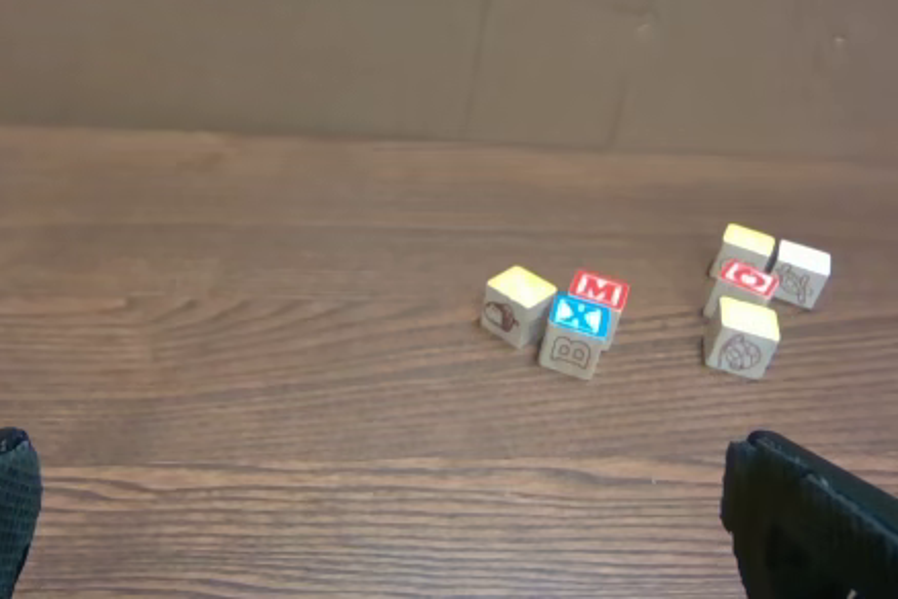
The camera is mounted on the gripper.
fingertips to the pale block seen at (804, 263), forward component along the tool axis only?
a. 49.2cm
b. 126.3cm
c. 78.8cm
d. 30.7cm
d
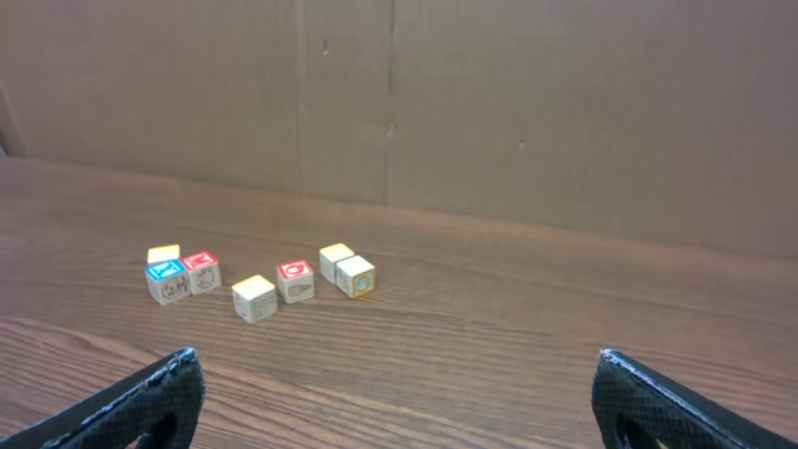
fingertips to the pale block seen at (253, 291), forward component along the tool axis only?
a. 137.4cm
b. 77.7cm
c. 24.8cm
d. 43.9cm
c
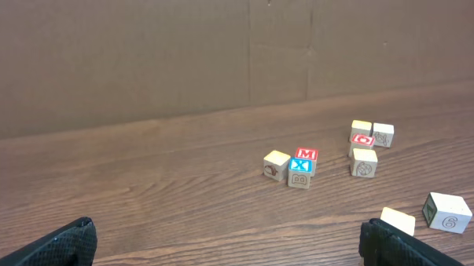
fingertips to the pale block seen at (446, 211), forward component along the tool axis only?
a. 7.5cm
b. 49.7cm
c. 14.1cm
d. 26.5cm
c
